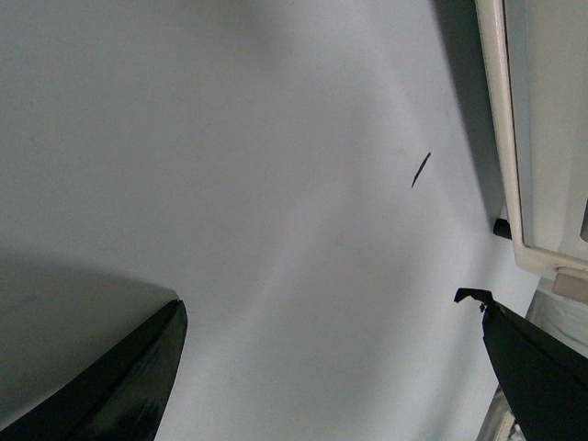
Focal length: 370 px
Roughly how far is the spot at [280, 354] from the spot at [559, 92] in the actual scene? 5.7 in
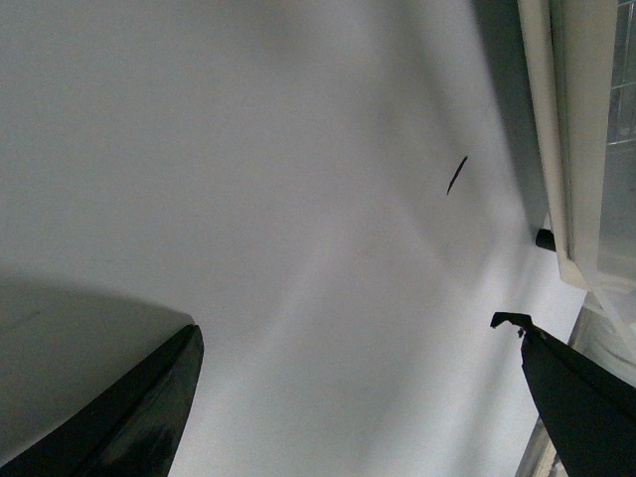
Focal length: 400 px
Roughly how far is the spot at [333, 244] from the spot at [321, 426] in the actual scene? 3.0 in
